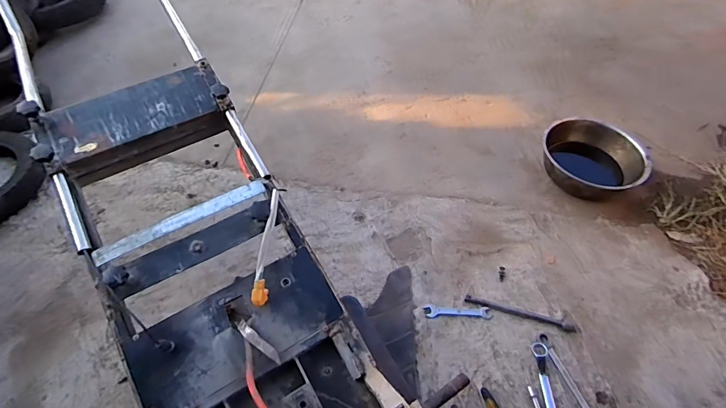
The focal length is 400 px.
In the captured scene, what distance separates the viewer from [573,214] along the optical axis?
107.8 cm

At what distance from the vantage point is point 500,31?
1521 millimetres

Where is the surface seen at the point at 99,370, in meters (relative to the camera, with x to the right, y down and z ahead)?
(-0.549, 0.349, 0.835)

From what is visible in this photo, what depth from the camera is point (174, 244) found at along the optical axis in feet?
2.349

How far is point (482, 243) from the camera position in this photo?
1015 millimetres

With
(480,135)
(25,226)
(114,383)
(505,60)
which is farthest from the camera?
(505,60)

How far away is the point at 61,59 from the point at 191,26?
0.542 metres

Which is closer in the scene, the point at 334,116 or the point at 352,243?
the point at 352,243

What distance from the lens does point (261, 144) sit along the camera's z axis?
1.260 metres

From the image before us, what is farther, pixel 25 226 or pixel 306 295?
pixel 25 226

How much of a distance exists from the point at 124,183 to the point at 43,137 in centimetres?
33.1

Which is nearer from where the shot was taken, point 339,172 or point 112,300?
point 112,300

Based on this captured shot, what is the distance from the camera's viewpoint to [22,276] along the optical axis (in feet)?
3.040

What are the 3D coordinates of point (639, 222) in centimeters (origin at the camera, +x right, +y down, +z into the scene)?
(74.6, 4.9, 107.8)

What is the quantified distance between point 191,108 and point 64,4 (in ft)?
4.263

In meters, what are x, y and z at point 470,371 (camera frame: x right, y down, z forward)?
(0.222, 0.345, 0.823)

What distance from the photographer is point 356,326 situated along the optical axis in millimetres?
763

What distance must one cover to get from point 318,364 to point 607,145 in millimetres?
1053

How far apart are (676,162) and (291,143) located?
3.944ft

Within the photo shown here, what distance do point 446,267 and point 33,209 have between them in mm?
1108

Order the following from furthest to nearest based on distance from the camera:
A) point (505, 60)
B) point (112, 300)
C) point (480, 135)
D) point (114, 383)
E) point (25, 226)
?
point (505, 60), point (480, 135), point (25, 226), point (114, 383), point (112, 300)

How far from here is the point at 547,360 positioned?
2.737 ft

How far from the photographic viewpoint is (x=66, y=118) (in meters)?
0.844
